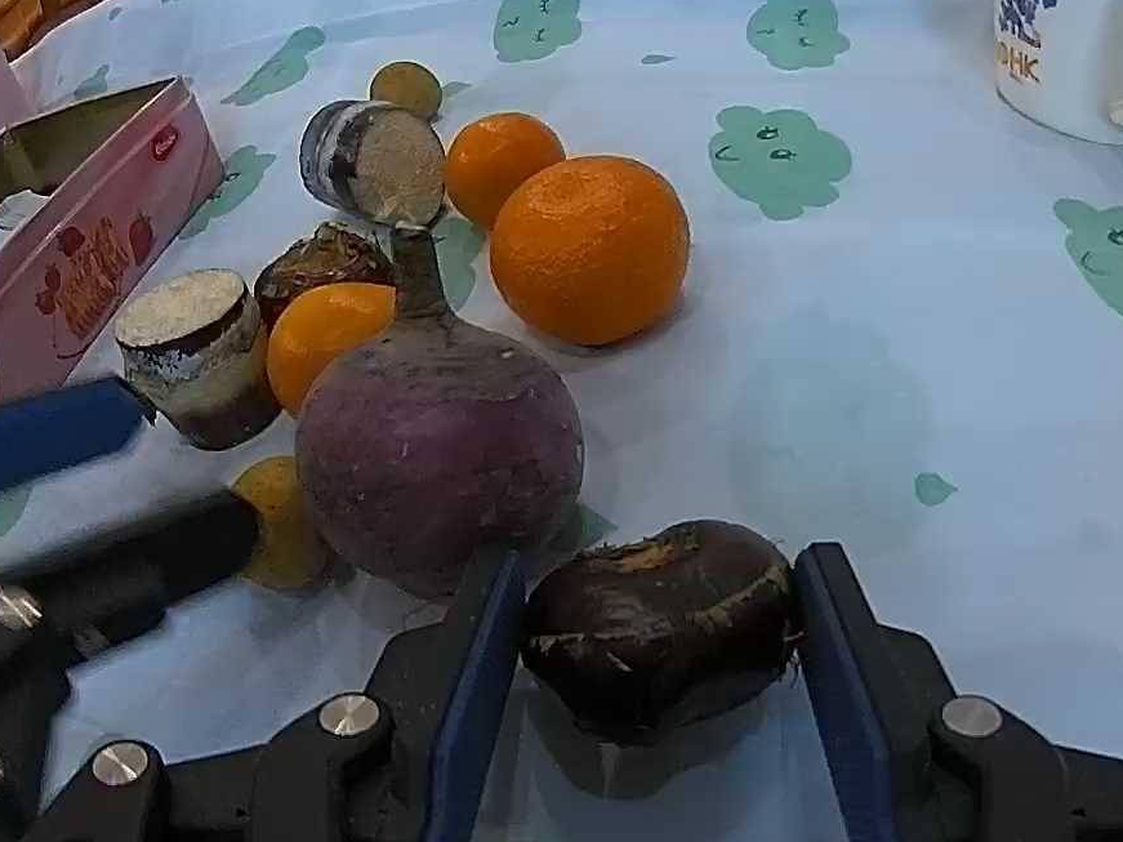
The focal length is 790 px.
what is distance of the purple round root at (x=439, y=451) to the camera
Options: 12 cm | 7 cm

12 cm

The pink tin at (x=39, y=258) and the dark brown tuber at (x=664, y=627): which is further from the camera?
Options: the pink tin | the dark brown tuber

the pink tin

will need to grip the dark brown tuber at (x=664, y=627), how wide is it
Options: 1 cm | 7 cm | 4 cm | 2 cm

4 cm

